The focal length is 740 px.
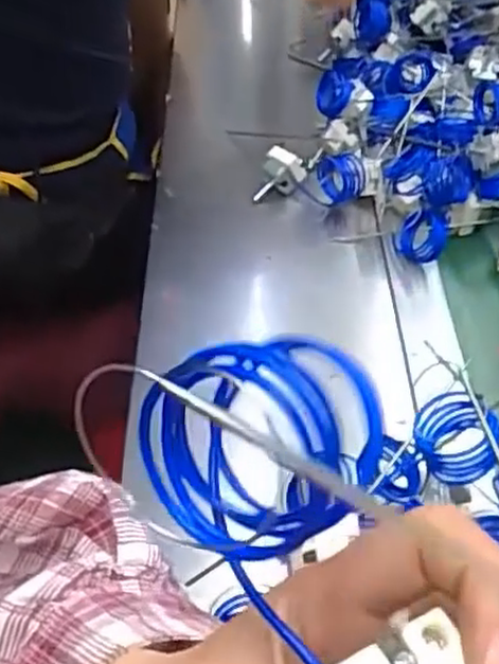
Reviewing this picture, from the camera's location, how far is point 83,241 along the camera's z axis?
0.85 metres

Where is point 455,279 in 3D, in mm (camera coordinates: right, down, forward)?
(200, -52, 721)

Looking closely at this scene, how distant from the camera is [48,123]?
72.7cm

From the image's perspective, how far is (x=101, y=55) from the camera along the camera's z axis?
71.2cm

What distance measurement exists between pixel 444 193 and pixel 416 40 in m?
0.27

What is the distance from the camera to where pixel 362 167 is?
0.71m

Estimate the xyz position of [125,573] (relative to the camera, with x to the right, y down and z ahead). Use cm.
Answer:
(-4.8, 9.3, 29.1)

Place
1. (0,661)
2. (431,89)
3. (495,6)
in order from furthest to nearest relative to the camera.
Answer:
1. (495,6)
2. (431,89)
3. (0,661)

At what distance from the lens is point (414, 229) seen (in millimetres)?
679

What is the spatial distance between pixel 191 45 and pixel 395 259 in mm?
686

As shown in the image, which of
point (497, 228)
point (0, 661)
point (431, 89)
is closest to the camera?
point (0, 661)

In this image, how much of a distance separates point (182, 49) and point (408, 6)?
0.44 m

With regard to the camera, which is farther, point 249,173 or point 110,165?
point 110,165

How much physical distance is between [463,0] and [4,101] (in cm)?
54.0

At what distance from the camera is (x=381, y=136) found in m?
0.78

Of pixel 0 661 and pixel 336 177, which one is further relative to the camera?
pixel 336 177

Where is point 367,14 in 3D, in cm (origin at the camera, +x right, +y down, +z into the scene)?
(13.8, -37.3, 86.2)

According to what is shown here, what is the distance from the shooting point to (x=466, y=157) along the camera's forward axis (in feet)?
2.31

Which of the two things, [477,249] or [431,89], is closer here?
[477,249]

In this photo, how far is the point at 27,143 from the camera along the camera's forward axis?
0.74 metres

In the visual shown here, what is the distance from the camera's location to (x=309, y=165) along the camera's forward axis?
2.394 feet

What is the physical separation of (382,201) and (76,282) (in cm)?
35.6

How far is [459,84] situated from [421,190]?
170mm
